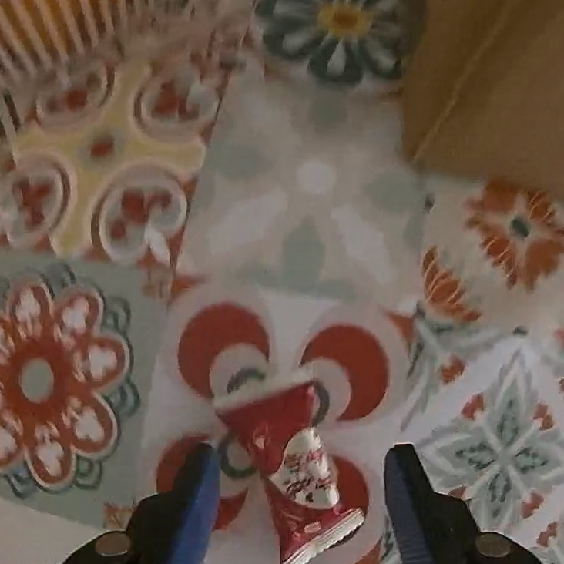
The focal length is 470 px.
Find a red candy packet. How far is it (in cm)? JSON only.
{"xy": [270, 416], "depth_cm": 15.1}
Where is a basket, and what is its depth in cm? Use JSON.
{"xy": [18, 26], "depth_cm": 13.5}
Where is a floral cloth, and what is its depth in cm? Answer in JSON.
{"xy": [142, 235], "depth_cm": 17.2}
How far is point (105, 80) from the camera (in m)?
0.18
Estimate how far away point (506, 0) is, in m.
0.09
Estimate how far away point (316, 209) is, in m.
0.18
